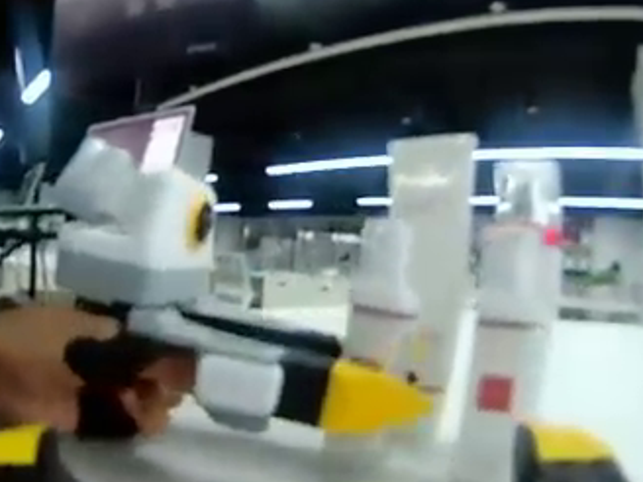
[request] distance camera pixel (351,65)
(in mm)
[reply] 3613 mm
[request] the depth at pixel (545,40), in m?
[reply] 2.667 m
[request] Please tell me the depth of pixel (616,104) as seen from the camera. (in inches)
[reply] 124.4 in
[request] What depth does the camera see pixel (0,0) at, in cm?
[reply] 202.1 cm
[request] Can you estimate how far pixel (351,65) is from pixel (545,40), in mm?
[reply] 1800 mm
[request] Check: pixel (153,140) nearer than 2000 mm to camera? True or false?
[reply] true
